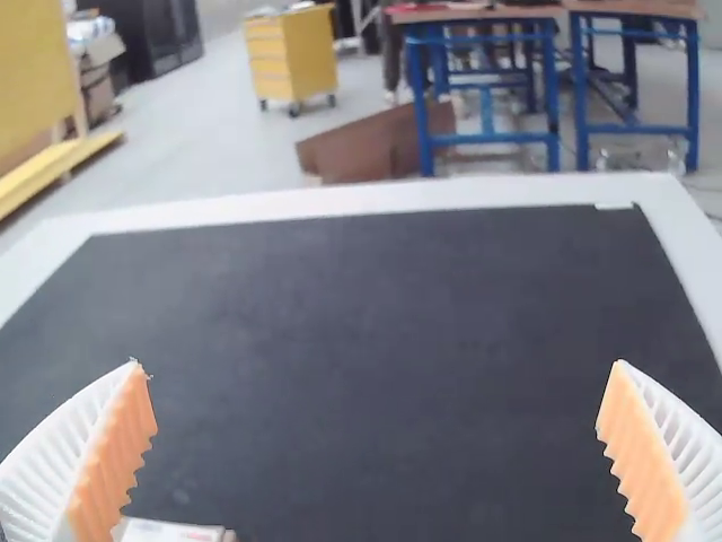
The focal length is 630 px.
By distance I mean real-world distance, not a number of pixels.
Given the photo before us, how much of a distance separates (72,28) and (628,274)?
5.61 meters

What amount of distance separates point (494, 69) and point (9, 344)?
406.7cm

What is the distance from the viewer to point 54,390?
0.66 metres

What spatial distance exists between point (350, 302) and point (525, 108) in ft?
12.10

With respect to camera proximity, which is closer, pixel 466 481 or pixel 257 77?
pixel 466 481

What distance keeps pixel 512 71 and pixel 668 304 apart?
3.77 meters

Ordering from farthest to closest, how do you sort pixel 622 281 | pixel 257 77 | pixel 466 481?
pixel 257 77
pixel 622 281
pixel 466 481

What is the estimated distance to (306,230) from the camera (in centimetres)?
97.0

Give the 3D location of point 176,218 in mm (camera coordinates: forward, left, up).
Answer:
(1098, 356, 122)

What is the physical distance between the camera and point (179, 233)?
1.03 m

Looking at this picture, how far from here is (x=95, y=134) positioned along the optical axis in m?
4.97

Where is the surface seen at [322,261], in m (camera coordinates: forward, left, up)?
(0.872, 0.066, 0.032)

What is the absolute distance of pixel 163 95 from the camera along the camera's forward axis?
606.9 cm

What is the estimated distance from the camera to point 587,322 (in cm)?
66.1

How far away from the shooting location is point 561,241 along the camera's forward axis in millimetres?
838

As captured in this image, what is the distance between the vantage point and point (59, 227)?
1171mm

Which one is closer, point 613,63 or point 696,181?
point 696,181

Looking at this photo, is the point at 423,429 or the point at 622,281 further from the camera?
the point at 622,281

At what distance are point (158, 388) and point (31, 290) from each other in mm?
450

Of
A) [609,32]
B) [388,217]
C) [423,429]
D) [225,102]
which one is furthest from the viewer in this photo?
[225,102]

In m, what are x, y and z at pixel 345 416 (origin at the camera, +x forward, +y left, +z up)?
(0.583, 0.022, -0.125)

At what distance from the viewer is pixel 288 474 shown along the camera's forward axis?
20.55 inches

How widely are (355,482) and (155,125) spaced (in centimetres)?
507.0
